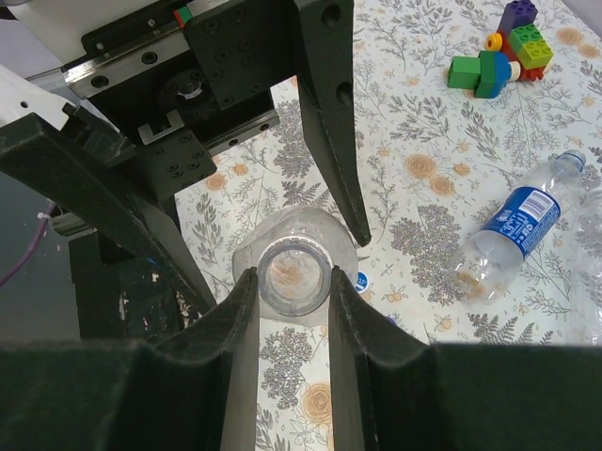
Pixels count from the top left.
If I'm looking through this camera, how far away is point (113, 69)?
Approximately 133 mm.
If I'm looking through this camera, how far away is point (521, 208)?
Approximately 403 mm.
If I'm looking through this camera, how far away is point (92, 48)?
Approximately 129 mm.
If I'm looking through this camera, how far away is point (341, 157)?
Approximately 170 mm.
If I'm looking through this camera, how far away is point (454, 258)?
Approximately 447 mm.
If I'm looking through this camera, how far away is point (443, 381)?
Approximately 37 mm.
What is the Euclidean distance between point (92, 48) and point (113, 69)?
Roughly 9 mm in a straight line.
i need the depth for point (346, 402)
83 mm, roughly.
